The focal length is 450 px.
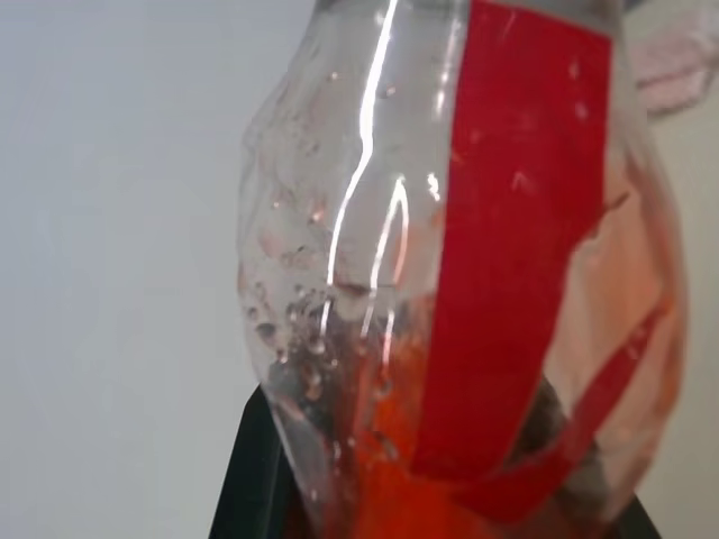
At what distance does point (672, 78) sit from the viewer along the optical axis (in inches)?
16.80

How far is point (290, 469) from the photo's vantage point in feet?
0.220

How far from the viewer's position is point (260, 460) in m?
0.067
